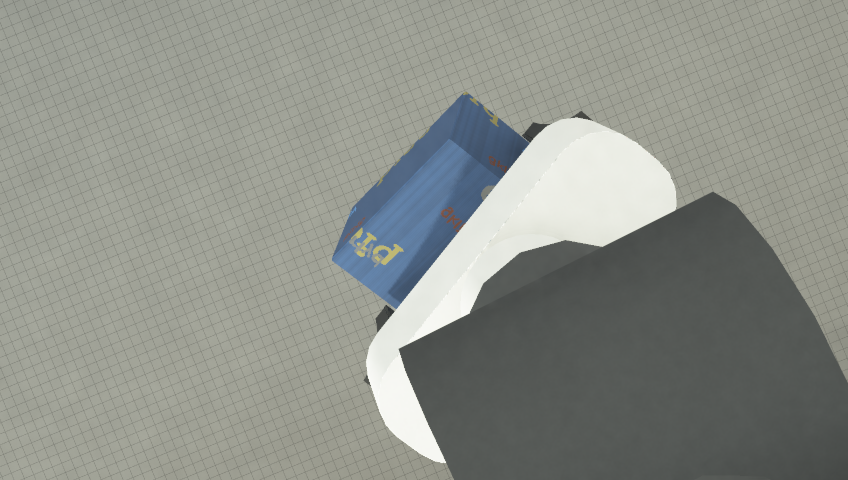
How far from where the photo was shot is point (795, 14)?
1.63 metres

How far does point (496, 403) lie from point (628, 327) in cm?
3.6

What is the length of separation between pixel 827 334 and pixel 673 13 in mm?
415

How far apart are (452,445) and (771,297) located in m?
0.08

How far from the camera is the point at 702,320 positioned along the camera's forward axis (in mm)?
328

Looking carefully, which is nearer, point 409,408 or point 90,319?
point 409,408

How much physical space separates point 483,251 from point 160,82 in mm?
1209

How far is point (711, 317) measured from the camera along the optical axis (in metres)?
0.33

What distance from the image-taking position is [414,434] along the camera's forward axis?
0.49 m

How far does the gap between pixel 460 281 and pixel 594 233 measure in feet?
0.16

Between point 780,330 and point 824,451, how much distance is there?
0.03 metres

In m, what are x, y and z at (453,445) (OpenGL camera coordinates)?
(0.007, -0.048, -0.328)

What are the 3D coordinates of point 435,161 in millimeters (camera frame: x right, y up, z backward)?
(5, 32, -576)

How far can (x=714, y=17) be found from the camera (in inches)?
64.19

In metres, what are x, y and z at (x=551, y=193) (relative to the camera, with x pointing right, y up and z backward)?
(0.044, 0.016, -0.481)

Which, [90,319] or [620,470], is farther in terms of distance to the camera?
[90,319]

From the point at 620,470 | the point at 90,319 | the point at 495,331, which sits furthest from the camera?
the point at 90,319

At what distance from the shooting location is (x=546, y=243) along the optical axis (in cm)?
46.4

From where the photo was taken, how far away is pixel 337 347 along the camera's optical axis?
5.352ft

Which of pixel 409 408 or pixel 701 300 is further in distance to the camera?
pixel 409 408

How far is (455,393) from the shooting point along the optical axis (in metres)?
0.34

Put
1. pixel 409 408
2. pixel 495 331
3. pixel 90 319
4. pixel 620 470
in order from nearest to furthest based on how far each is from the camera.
pixel 620 470
pixel 495 331
pixel 409 408
pixel 90 319

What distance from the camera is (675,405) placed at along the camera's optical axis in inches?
12.74
